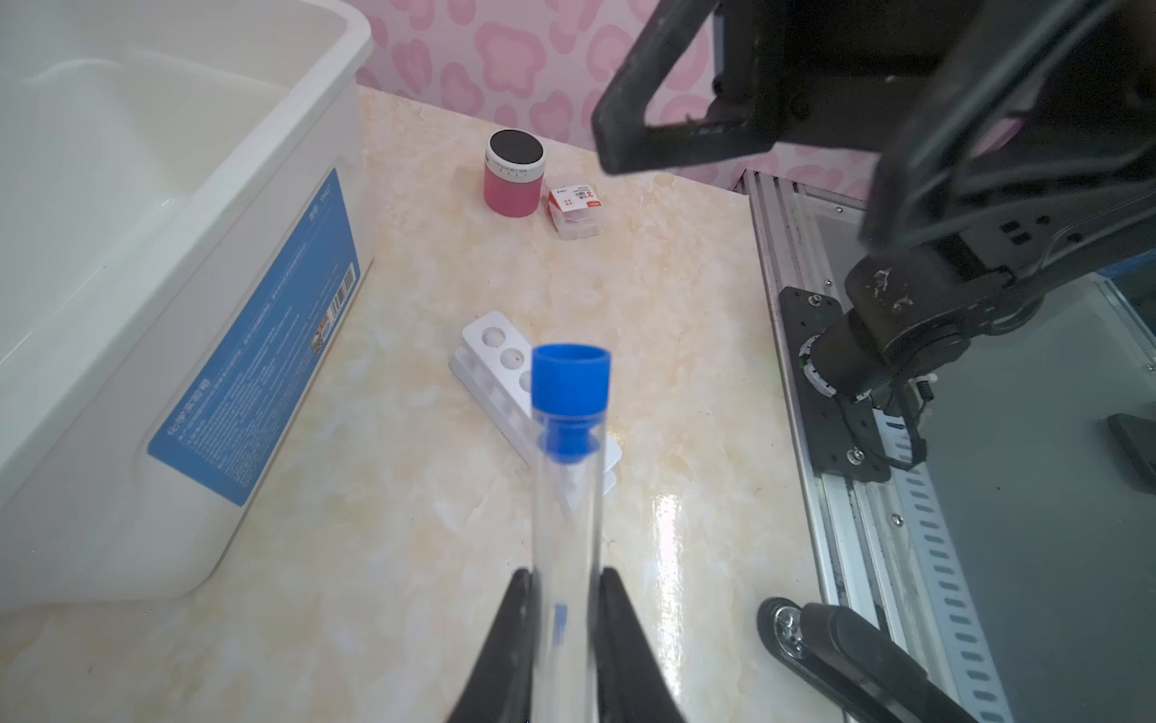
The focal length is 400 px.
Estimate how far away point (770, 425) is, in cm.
37.0
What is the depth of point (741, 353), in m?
0.41
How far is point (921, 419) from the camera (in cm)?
40.0
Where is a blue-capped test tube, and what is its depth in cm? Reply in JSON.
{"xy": [572, 367], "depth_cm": 7.1}
